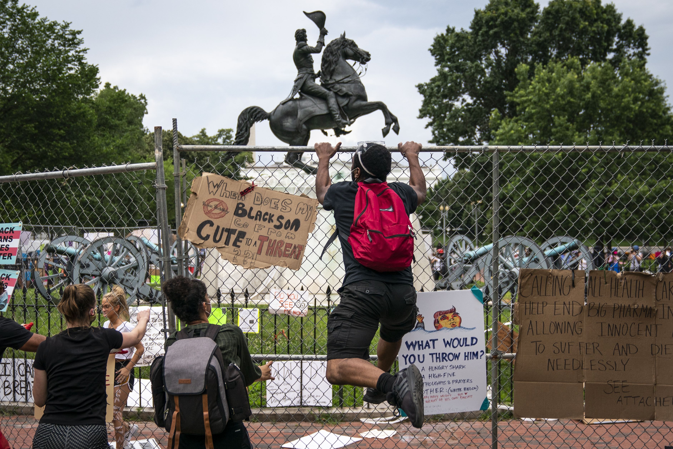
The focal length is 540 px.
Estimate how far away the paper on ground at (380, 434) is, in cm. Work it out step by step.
Edge pixels: (360, 433), (394, 434)
True span: about 30.1 cm
Span in pixels = sqrt((394 - 360)^2 + (434 - 433)^2) = 34 px
Depth = focal length * true span / span in pixels = 540 * 30.1 / 34 = 478.1 cm
